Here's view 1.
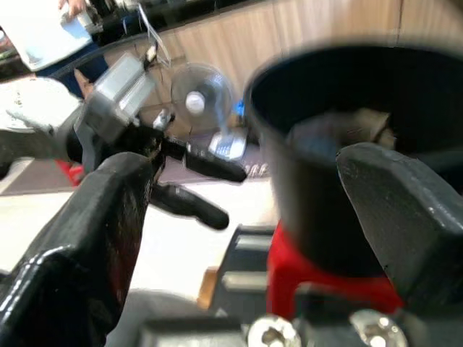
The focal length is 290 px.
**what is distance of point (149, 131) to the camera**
22.3 centimeters

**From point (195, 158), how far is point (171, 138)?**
3.1 centimeters

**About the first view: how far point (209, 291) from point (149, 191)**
83.7 centimeters

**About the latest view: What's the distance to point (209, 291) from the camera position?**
85.5 centimeters

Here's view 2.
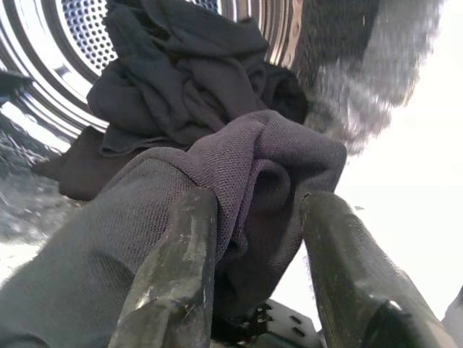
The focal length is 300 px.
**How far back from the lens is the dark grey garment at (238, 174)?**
10.1 centimeters

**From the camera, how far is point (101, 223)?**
10.3 centimeters

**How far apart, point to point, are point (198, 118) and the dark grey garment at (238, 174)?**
14.8 centimeters

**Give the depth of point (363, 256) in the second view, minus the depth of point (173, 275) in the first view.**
-90.5 centimeters

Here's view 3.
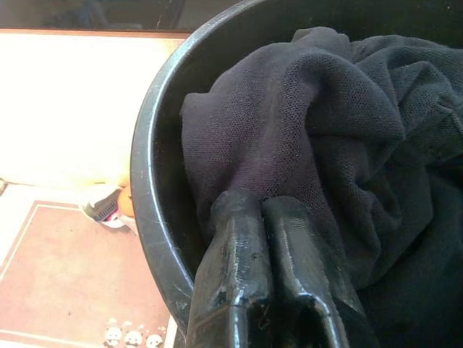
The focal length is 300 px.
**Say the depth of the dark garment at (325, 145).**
10.9 centimeters

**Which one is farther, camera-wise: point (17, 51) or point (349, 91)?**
point (17, 51)

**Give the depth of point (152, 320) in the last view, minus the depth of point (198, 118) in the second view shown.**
46.5 centimeters

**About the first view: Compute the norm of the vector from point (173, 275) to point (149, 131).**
84.2 centimeters

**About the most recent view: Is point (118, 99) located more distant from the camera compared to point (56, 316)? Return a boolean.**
false

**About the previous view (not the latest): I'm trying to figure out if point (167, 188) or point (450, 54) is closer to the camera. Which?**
point (167, 188)

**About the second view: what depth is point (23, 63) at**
50.7 centimeters

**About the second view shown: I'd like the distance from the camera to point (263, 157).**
10.6 centimeters

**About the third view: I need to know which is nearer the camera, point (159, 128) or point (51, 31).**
point (159, 128)

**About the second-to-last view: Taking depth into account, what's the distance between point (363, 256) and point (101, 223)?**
8.5 centimeters

